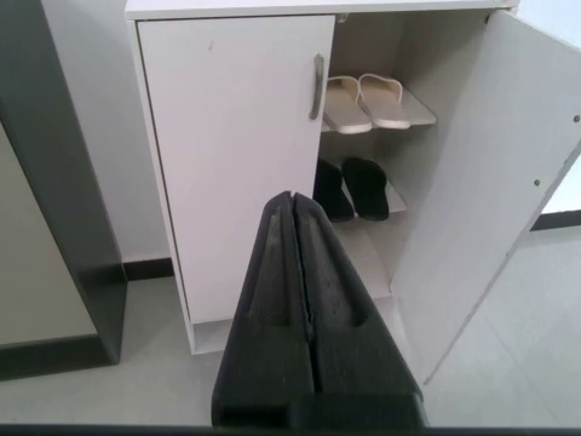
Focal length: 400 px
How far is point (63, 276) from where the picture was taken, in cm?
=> 66.7 cm
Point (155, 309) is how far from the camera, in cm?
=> 101.0 cm
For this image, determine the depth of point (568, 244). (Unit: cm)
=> 130.5 cm
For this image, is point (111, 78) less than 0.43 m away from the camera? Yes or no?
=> No
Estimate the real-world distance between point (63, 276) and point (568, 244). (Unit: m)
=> 1.407 m
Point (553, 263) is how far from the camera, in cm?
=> 124.3 cm
